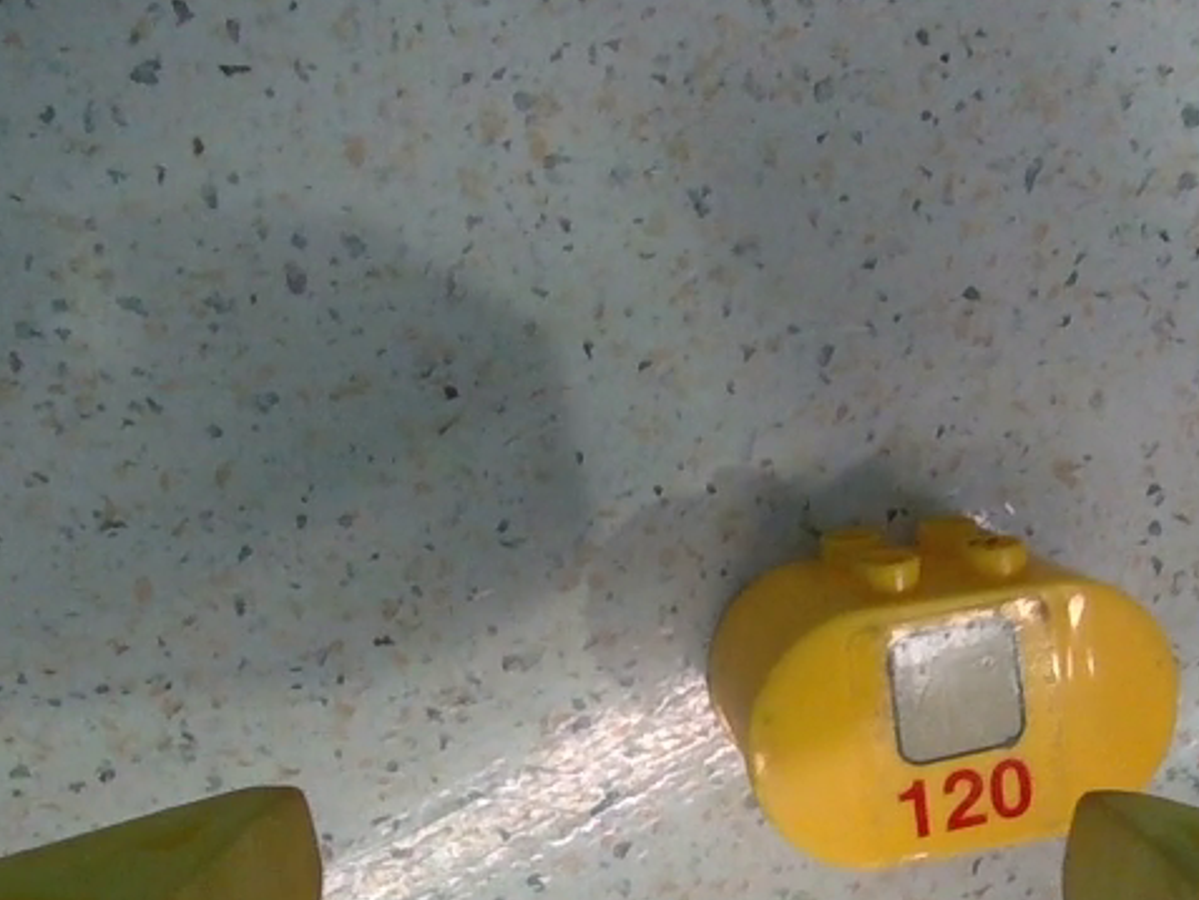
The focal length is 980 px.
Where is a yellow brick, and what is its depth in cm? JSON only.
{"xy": [941, 727], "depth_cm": 13.4}
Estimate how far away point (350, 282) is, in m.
0.14
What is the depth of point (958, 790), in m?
0.14
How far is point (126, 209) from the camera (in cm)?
13.9
